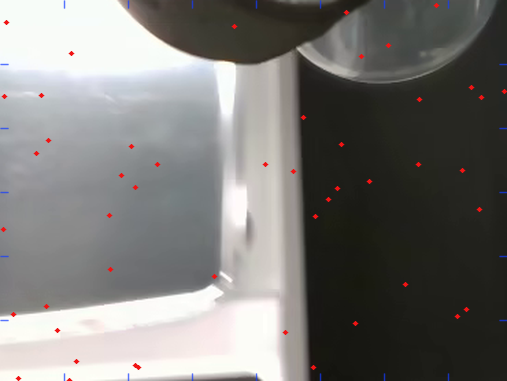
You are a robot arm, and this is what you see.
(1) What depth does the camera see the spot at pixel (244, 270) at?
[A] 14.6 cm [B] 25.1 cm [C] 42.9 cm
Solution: B
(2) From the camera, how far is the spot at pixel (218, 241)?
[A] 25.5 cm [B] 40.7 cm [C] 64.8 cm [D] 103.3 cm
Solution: A
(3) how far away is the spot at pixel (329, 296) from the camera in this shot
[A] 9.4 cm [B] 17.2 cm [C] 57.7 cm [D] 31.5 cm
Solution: D
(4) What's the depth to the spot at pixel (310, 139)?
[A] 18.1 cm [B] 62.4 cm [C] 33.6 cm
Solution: C
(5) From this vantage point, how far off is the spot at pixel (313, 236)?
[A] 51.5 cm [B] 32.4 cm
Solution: B
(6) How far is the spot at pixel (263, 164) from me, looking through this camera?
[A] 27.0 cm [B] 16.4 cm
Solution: A
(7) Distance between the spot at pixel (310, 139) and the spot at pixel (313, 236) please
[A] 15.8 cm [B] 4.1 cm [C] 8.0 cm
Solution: B
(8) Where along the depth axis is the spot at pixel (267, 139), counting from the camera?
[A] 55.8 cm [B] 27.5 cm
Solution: B
